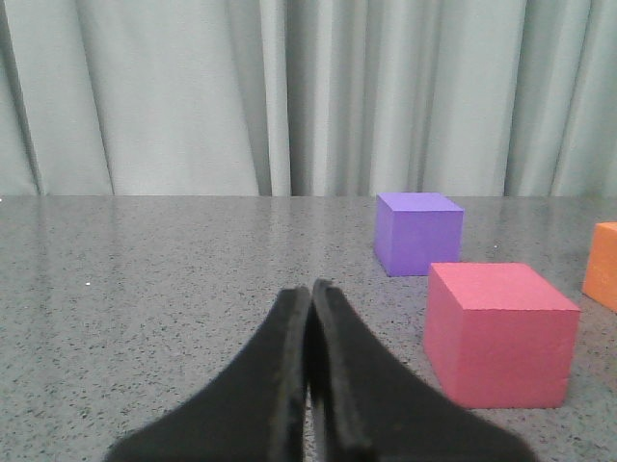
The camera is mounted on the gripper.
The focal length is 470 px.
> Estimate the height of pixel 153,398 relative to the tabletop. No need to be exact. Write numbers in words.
Zero millimetres.
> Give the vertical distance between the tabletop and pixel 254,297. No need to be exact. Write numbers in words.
Zero millimetres.
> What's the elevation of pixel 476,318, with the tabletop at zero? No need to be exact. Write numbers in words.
Fifty-three millimetres.
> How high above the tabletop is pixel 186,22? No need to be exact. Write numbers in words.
Two hundred twenty-three millimetres.
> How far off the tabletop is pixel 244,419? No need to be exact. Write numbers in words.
One hundred twenty-seven millimetres.
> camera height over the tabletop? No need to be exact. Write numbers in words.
One hundred seventy-two millimetres.
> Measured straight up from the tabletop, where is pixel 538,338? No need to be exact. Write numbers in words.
Forty-three millimetres.
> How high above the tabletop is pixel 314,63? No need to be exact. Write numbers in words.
One hundred seventy-eight millimetres.
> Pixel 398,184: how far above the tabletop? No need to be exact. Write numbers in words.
Sixteen millimetres.
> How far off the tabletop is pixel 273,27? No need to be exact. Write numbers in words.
Two hundred twenty millimetres.
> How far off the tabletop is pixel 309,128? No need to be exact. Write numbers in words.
Ninety-one millimetres.
